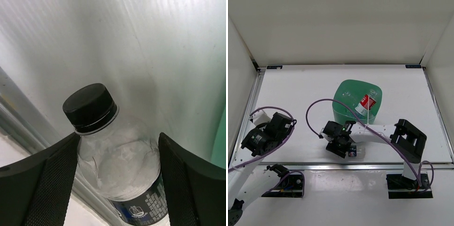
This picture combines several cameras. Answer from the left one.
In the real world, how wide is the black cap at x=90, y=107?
Side to side, the width of the black cap at x=90, y=107 is about 0.028 m.
